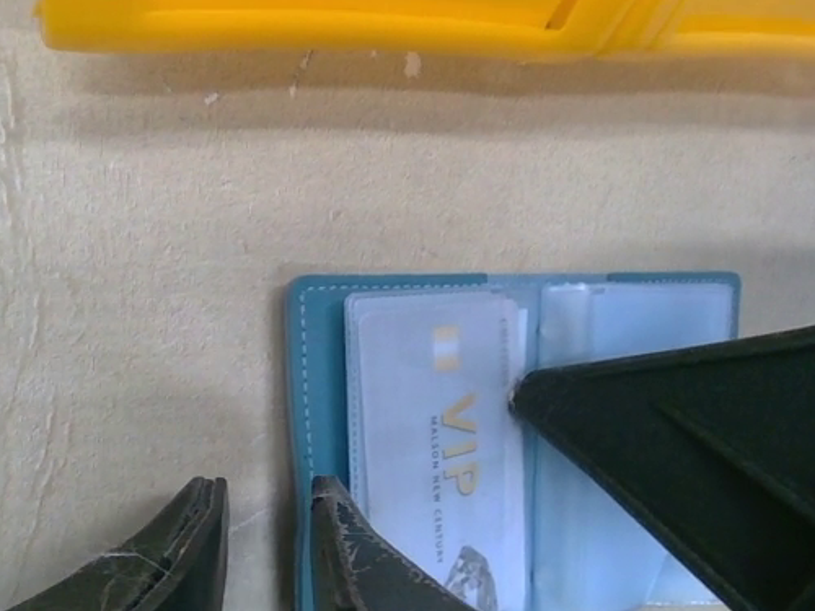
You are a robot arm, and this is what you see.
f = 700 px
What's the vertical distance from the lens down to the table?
It's 15.4 centimetres up.
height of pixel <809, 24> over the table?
Its height is 3.6 centimetres.
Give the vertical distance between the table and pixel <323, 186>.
Its height is 0.0 centimetres.
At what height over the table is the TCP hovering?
The tips are 1.9 centimetres up.
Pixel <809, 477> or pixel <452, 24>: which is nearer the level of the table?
It's pixel <452, 24>.
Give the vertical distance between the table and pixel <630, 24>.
Its height is 3.6 centimetres.
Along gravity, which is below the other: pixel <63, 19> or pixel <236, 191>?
It's pixel <236, 191>.
